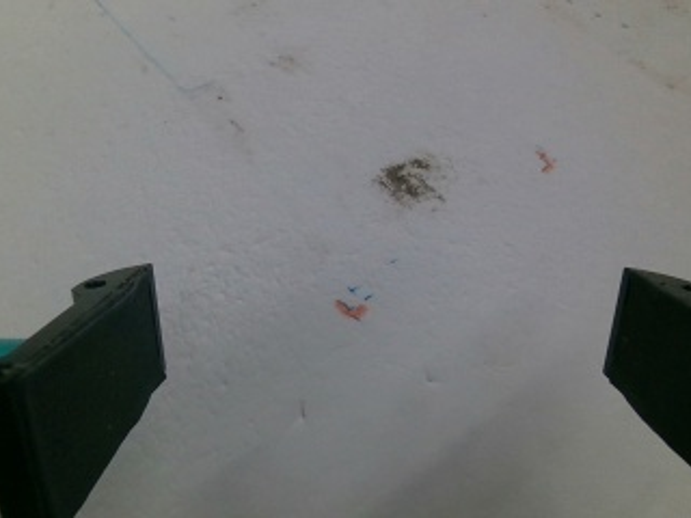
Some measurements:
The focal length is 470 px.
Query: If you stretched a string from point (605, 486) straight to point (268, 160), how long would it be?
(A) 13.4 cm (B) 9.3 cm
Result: (A)
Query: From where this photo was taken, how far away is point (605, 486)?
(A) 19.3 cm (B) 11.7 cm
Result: (B)
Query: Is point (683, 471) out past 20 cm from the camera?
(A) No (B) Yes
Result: (A)
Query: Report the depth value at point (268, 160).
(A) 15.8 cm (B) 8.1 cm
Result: (A)
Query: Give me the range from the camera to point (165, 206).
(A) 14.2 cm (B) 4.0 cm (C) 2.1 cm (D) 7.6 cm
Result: (A)
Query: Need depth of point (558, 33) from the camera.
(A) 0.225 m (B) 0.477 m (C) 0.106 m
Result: (A)
